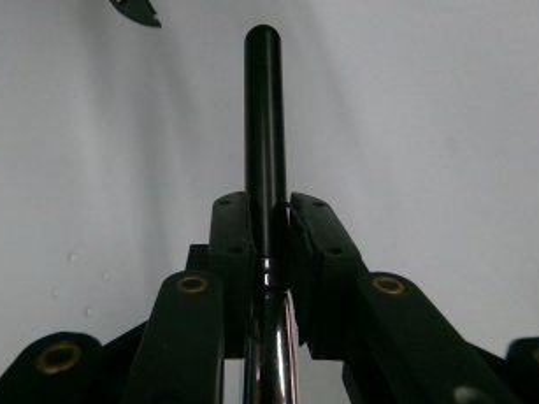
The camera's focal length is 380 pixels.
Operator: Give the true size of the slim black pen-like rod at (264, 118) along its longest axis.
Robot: 5.9 cm.
